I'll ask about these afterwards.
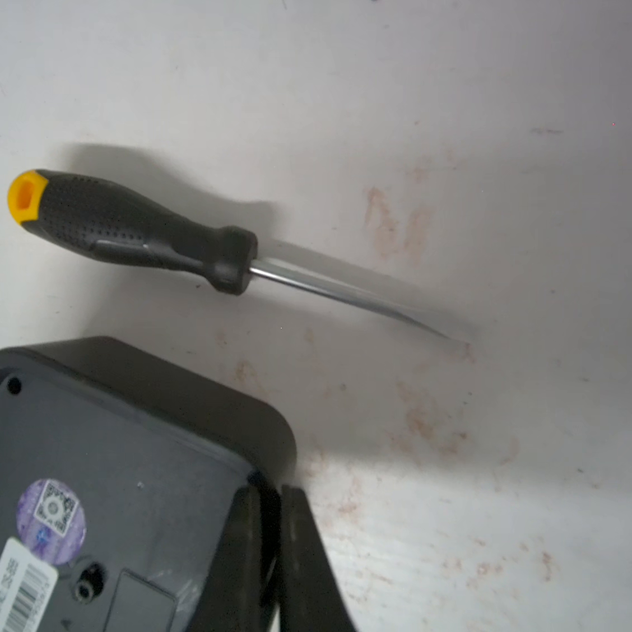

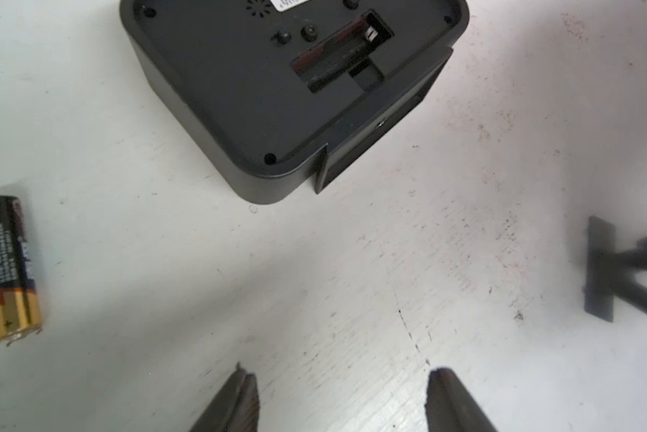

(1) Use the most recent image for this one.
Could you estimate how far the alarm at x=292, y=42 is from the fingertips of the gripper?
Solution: 12.9cm
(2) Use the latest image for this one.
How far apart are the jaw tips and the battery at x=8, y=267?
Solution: 13.0cm
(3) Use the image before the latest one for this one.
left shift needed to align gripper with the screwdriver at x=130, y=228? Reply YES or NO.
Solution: YES
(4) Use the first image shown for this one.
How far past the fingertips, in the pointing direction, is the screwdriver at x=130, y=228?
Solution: 5.1cm
